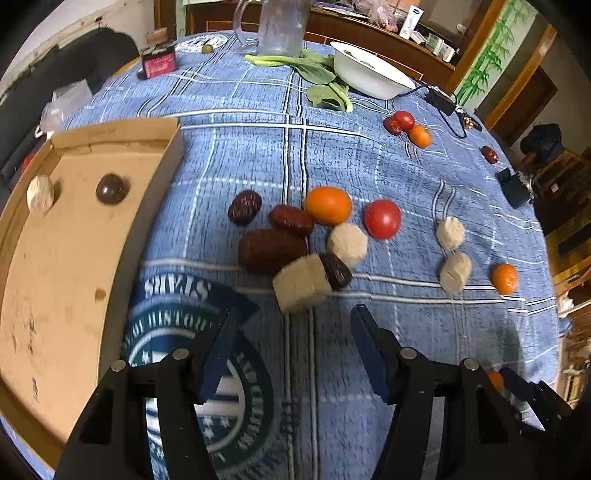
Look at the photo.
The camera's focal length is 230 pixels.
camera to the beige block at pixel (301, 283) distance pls 121 mm
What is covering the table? A blue denim-patterned tablecloth
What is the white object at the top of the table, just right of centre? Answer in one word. Bowl
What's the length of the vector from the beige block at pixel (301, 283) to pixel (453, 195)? 184 mm
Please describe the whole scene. A table with a blue denim-patterned cloth holds a scattering of small food-like items in red, orange, brown and cream, with leafy greens, a white bowl and a clear jug towards the far end. A shallow cardboard box with two small roundish items in it sits on the left. Black gripper parts reach in from the bottom, and the room beyond has wooden furniture and a green bamboo picture.
